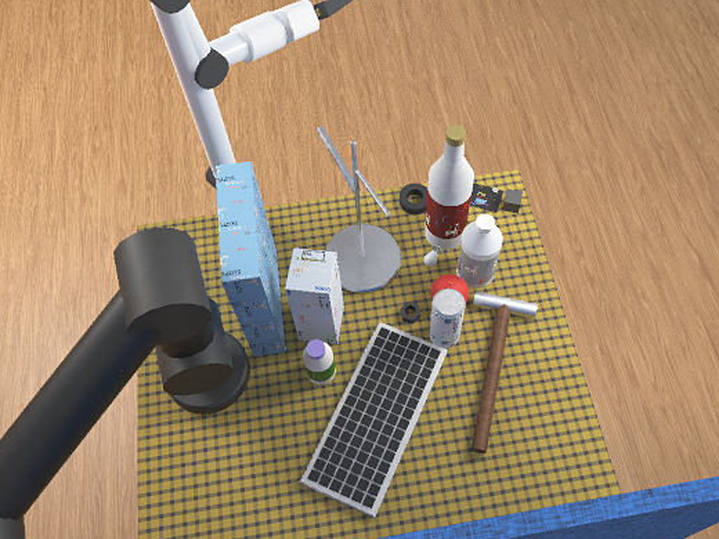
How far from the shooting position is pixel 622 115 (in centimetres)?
241.0

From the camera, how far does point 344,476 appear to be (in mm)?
1186

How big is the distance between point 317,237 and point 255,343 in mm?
260

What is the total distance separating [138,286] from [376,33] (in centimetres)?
191.0

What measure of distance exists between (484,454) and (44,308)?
1466 millimetres

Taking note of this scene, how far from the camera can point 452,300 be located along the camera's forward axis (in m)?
1.191

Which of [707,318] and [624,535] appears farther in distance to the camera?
[707,318]

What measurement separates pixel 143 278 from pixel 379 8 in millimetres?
2007

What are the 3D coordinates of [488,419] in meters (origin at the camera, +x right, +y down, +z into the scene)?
(0.209, 0.243, 1.211)

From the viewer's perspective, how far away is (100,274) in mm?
2211

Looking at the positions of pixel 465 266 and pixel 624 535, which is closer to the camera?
pixel 624 535

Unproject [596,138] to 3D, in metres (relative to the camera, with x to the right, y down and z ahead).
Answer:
(0.764, -0.421, 2.370)

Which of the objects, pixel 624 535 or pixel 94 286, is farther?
pixel 94 286

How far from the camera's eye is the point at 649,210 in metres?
2.235

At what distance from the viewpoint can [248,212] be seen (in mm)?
1109

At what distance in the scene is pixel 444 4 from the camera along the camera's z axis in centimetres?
268.0

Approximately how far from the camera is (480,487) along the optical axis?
46.64 inches
